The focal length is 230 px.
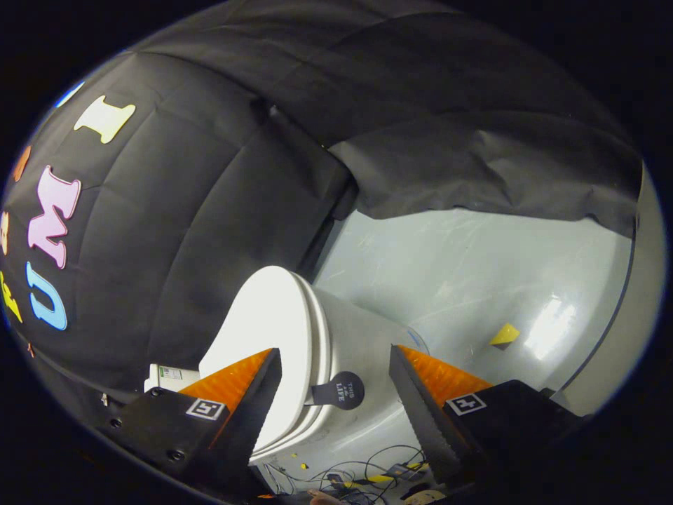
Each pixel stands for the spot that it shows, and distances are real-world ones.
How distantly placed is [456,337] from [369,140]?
0.713 metres

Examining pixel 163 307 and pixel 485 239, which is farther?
pixel 163 307

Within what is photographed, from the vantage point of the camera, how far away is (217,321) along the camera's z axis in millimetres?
859

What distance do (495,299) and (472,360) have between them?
0.161m

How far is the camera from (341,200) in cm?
102.9

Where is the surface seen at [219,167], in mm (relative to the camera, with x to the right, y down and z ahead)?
(-399, -333, 643)

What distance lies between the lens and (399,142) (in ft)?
1.983

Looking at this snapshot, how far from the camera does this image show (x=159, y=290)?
2.121 ft

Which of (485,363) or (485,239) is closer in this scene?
(485,363)

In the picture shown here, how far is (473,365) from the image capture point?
1.132 ft

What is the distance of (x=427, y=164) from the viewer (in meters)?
0.618

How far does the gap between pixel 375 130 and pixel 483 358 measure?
760 mm

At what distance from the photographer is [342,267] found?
2.681 feet

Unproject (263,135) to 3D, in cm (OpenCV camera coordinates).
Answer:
(-26.4, -49.0, 68.1)

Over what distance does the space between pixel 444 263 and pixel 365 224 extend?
382 mm

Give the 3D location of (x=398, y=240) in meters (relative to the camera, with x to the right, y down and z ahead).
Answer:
(0.197, -0.043, 0.701)

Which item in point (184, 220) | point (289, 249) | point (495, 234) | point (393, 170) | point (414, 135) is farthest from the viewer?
point (289, 249)

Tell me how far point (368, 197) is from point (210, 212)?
629 millimetres

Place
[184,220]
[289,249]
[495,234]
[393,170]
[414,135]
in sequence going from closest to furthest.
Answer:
[495,234], [414,135], [184,220], [393,170], [289,249]

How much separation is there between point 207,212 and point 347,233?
54.8cm

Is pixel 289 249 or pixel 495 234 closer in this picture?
pixel 495 234

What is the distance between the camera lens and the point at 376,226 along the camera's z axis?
80.7cm

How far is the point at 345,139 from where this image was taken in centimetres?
72.8
